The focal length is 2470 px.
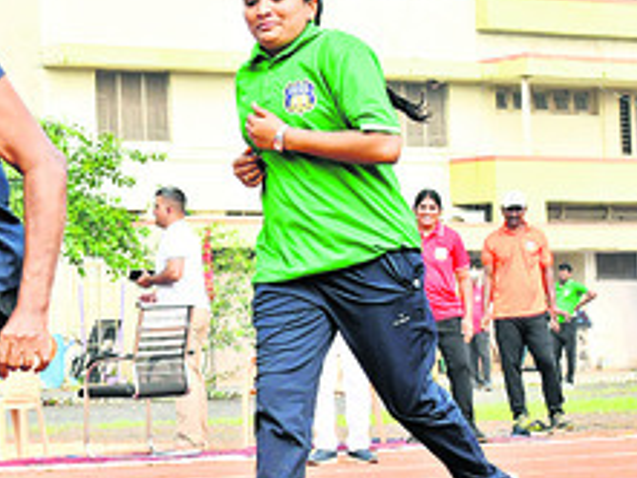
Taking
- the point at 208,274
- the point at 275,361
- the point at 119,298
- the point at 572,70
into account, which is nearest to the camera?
the point at 275,361

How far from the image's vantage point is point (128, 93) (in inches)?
1956

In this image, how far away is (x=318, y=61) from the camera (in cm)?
807

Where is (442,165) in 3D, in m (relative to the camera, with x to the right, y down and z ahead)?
(2.81, -1.67, 56.86)

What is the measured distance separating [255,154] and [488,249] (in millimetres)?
12152

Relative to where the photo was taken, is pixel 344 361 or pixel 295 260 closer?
pixel 295 260

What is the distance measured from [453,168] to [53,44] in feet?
41.6

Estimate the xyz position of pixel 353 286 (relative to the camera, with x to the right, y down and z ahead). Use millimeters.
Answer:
(110, 152, 7954)

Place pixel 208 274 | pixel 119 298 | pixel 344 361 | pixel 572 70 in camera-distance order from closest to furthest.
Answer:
pixel 344 361
pixel 208 274
pixel 119 298
pixel 572 70

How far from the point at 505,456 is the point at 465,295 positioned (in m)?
2.67

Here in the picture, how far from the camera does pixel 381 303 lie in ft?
26.1

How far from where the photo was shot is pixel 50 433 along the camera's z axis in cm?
2456

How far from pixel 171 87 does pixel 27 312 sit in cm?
4521

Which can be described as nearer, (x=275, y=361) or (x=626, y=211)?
(x=275, y=361)

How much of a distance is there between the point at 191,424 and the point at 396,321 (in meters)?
10.9

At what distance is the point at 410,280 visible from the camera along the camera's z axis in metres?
8.06

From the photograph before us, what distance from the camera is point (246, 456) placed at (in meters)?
17.4

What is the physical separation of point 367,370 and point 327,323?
0.20 m

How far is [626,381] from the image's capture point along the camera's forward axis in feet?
140

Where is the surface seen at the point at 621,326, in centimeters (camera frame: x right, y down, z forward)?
(712, 208, 5913)

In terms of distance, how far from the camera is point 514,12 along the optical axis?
190ft

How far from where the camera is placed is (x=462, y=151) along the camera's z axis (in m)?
57.4

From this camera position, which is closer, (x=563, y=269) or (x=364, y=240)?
(x=364, y=240)
